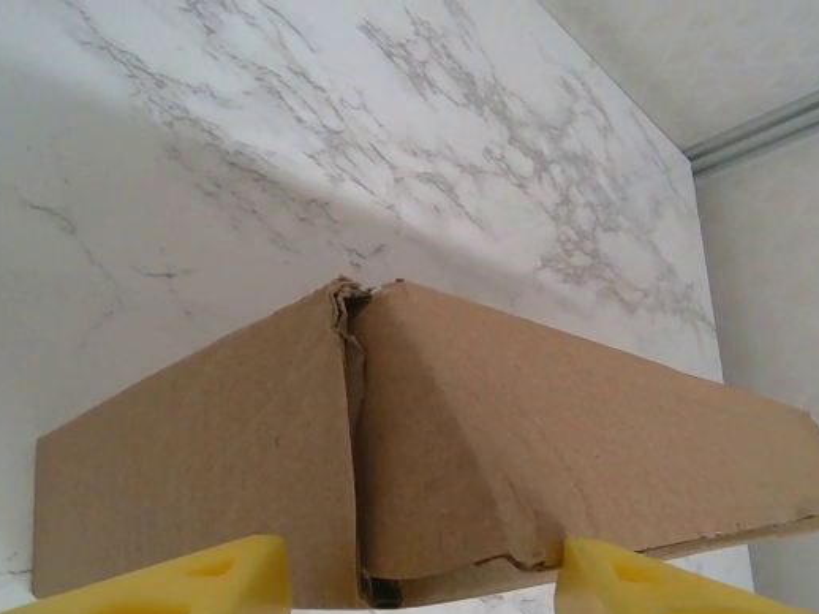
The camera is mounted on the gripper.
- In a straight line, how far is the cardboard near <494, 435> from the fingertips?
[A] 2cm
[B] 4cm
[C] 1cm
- A
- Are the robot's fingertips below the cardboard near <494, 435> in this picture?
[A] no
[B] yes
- B
